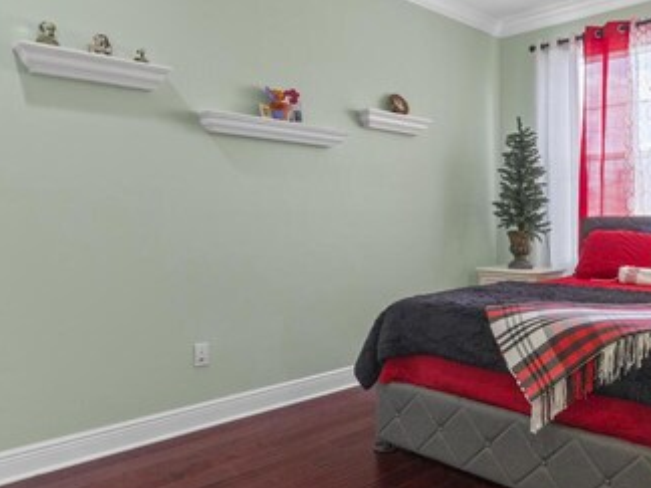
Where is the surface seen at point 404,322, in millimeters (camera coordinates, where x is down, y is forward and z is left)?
(356, 2611, -377)

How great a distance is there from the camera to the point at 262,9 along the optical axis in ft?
11.7

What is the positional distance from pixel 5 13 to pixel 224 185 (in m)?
1.22

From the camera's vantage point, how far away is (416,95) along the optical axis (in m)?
4.37

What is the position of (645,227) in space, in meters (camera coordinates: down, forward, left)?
(-0.11, 3.63, -2.22)

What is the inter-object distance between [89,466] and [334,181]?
6.80ft

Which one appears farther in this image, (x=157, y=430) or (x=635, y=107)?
(x=635, y=107)

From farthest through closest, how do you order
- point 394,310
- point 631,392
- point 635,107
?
1. point 635,107
2. point 394,310
3. point 631,392

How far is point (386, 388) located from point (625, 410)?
3.91 feet

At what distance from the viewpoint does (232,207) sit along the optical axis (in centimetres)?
347

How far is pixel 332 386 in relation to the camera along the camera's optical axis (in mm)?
3898

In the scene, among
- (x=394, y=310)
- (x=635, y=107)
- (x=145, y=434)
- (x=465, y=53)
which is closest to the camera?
(x=394, y=310)

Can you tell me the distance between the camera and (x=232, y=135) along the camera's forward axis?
343 centimetres

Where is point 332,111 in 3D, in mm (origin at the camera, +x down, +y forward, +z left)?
(-890, 3901, -77)

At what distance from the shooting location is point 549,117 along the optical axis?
4.47 metres

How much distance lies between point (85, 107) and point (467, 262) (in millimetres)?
3013

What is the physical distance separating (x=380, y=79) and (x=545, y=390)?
9.34 ft

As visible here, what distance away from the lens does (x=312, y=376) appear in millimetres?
3814

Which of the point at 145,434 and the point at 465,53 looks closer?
the point at 145,434

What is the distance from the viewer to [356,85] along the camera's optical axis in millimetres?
4013

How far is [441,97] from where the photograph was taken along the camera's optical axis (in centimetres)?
453

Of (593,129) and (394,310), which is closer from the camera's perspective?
(394,310)

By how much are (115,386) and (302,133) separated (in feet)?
5.60
